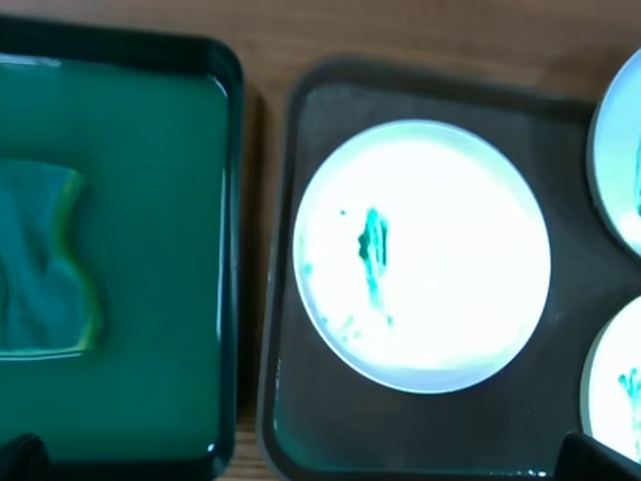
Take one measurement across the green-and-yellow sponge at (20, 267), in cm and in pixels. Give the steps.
True size ≈ 11.1 cm
Opposite edges: (6, 161), (32, 356)
Size in pixels = √((32 - 6)² + (356 - 161)²) = 197 px
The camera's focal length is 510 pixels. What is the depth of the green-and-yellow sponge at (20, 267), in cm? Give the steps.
Depth = focal length × true size / size in pixels = 510 × 11.1 / 197 = 28.7 cm
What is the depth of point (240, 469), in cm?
32.8
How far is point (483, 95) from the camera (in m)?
0.376
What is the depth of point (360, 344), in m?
0.344
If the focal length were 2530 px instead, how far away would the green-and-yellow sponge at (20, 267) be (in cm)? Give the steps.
Depth = focal length × true size / size in pixels = 2530 × 11.1 / 197 = 142.6 cm
